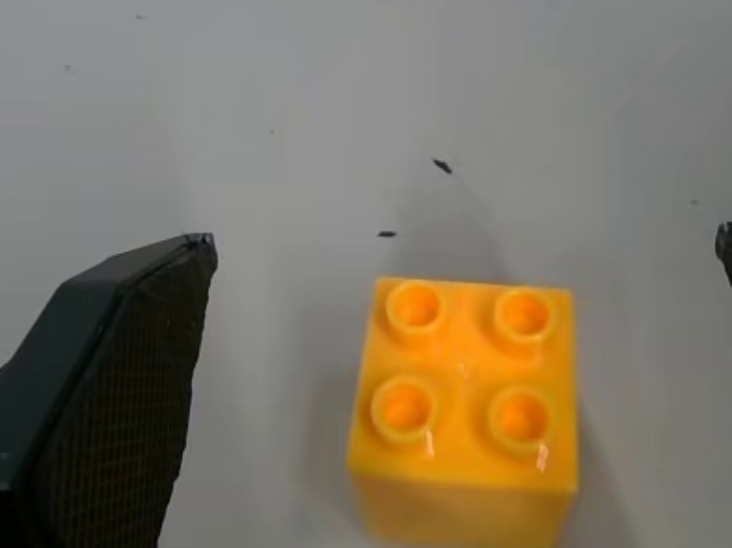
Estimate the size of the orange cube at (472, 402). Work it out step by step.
Physical span ~ 4.7 cm
Endpoints: (452, 547), (489, 283)
Span in the image = sqrt((489 - 452)**2 + (547 - 283)**2) = 267 px
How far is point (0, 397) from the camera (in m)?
0.06
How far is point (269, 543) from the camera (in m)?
0.13
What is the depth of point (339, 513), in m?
0.13
